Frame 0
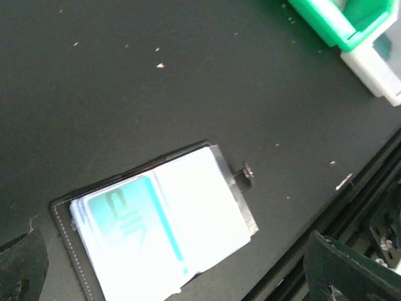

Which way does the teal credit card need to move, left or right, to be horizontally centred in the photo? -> Right
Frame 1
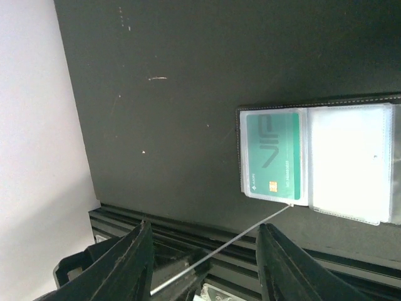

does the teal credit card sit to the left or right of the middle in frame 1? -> Right
